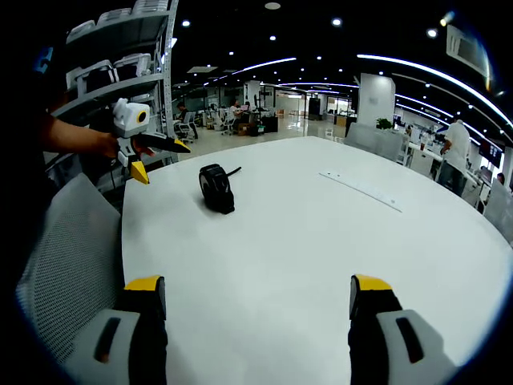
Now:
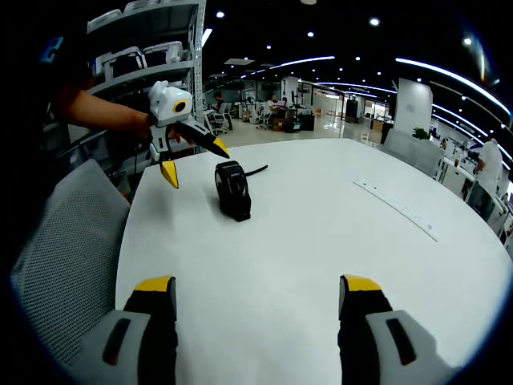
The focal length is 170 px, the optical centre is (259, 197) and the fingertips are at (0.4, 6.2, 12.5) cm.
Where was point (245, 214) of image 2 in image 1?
[230, 207]
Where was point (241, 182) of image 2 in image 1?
[224, 180]
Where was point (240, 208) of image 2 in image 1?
[225, 202]
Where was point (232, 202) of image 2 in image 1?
[217, 198]
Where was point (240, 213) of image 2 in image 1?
[225, 207]
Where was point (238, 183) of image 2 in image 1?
[222, 181]
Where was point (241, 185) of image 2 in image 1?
[225, 183]
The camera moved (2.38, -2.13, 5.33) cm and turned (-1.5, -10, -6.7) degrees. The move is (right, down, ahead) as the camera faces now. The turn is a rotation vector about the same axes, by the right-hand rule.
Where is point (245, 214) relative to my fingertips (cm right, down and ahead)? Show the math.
Match in image 1: (230, 207)
Lens distortion: small
With the camera's turn undone = (230, 207) rotated by (1.5, 10, 6.7) degrees = (259, 201)
Disparity in x = 259 - 245 = 14 px
Pixels from centre = 259 - 259 = 0 px
Depth = (focal length · move right - pixels from centre · move ahead) / disparity = (170 · 2.38 - 0 · 5.33) / 14 = (404.6 - 0) / 14 = 404.6 / 14 = 28.9 cm
Right of the camera ≈ -2.5 cm
Down from the camera ≈ 2.8 cm
From the fingertips = (right, down, depth) - fingertips = (-2.5, 2.8, 28.9) - (0.4, 6.2, 12.5) = (-2.9, -3.4, 16.4) cm
Between the fingers? no
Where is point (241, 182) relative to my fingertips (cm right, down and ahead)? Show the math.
Match in image 1: (224, 180)
Lens distortion: small
With the camera's turn undone = (224, 180) rotated by (1.5, 10, 6.7) degrees = (256, 174)
Disparity in x = 256 - 241 = 15 px
Pixels from centre = 256 - 259 = -3 px
Depth = (focal length · move right - pixels from centre · move ahead) / disparity = (170 · 2.38 - (-3) · 5.33) / 15 = (404.6 - (-15.99)) / 15 = 420.59 / 15 = 28.0 cm
Right of the camera = (x - centre x) · depth / focal length = (241 - 259) · 28.0 / 170 = -3.0 cm
Down from the camera = (y - centre y) · depth / focal length = (182 - 197) · 28.0 / 170 = -2.5 cm
From the fingertips = (right, down, depth) - fingertips = (-3.0, -2.5, 28.0) - (0.4, 6.2, 12.5) = (-3.4, -8.7, 15.5) cm
Between the fingers? no
